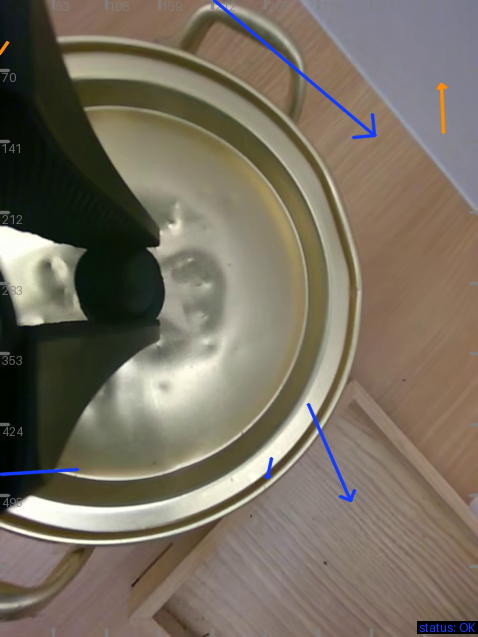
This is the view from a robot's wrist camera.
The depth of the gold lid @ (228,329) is 14.4 cm.
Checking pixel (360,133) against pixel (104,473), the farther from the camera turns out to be pixel (360,133).
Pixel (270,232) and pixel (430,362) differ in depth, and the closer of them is pixel (270,232).
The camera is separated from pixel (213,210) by 14.5 cm.
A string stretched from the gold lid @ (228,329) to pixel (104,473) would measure 6.6 cm.
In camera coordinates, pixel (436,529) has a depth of 22.8 cm.
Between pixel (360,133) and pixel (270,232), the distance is 14.2 cm.
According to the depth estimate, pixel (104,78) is 13.5 cm from the camera.
